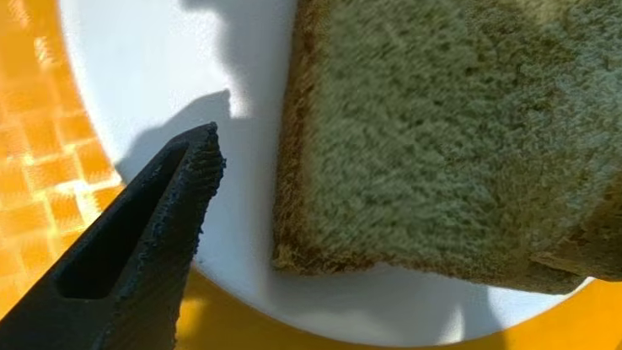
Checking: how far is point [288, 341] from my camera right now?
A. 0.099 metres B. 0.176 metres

B.

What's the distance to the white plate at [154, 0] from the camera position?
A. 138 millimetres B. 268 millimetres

A.

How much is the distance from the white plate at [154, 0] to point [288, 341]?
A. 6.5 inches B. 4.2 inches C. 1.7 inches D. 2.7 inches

B.

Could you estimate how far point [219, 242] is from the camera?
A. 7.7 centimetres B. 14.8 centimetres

B.

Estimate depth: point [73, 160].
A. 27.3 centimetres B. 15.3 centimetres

B.

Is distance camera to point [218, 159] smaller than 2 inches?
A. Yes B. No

B.

